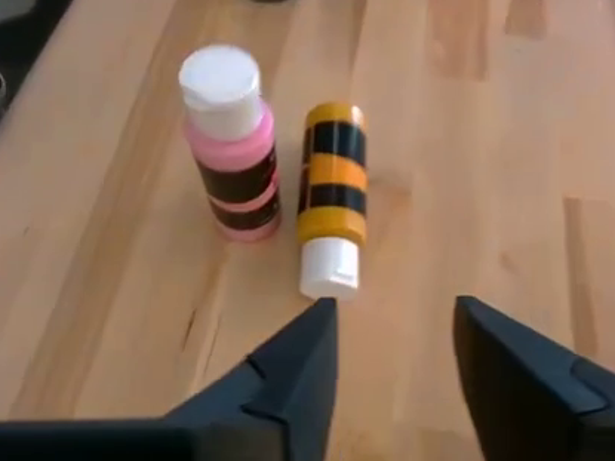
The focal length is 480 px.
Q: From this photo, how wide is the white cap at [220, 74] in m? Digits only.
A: 0.025
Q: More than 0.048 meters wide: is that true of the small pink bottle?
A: Nope.
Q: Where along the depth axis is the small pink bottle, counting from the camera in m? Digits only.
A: 0.170
